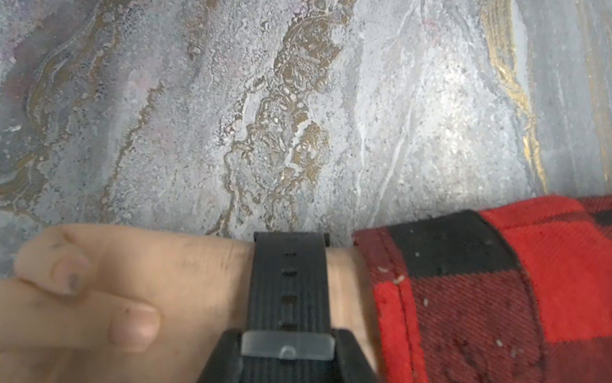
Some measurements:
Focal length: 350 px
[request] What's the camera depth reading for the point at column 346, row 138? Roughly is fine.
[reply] 6 inches.
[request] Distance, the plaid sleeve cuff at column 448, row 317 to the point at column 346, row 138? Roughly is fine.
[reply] 3 inches.
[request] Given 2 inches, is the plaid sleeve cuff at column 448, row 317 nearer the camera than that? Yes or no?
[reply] No.
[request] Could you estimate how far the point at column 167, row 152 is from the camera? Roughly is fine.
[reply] 6 inches.
